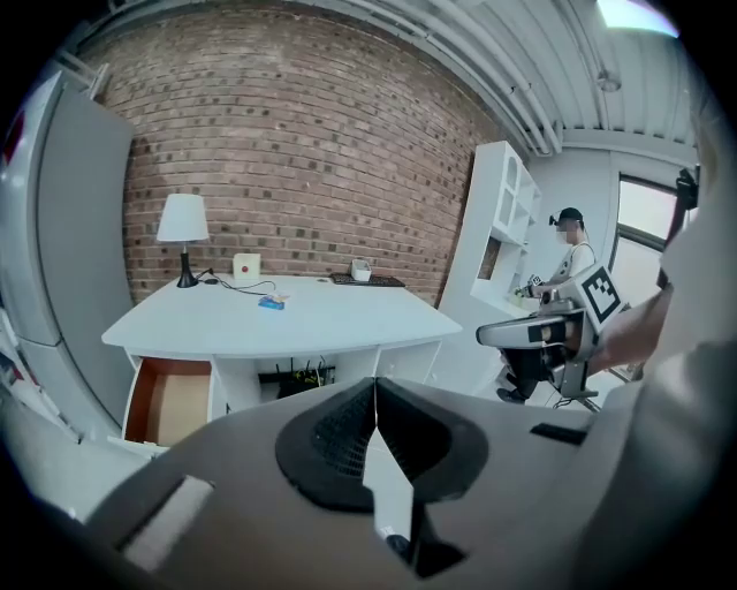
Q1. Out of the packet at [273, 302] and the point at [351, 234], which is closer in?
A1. packet at [273, 302]

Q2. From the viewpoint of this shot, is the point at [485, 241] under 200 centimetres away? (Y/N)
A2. Y

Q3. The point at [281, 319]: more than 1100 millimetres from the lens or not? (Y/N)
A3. N

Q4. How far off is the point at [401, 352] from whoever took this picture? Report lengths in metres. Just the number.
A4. 0.886

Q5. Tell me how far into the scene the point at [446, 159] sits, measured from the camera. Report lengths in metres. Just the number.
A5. 1.026

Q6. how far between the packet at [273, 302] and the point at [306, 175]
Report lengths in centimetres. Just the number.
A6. 65.6

